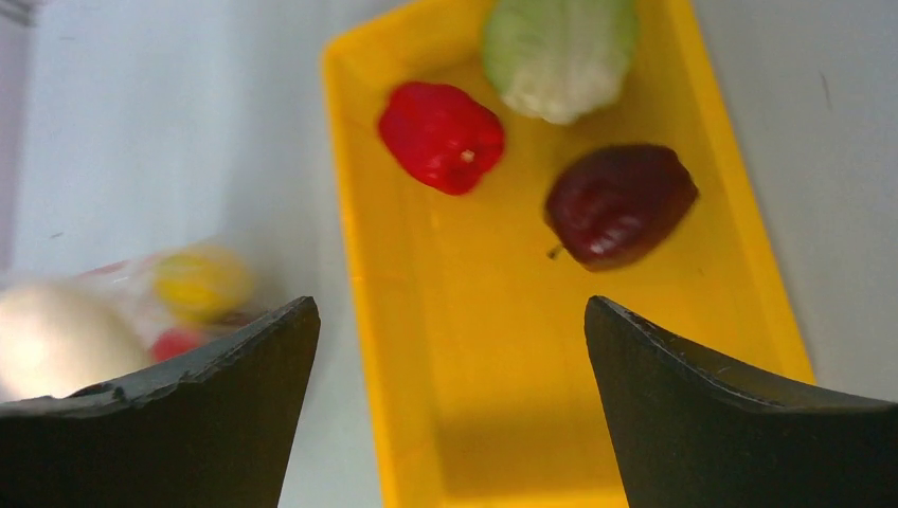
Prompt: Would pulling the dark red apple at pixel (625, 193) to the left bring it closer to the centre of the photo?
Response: yes

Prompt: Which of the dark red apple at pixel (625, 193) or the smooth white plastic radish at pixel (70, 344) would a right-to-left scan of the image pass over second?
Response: the smooth white plastic radish

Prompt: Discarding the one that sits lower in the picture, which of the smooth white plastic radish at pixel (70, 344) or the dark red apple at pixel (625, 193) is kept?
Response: the dark red apple

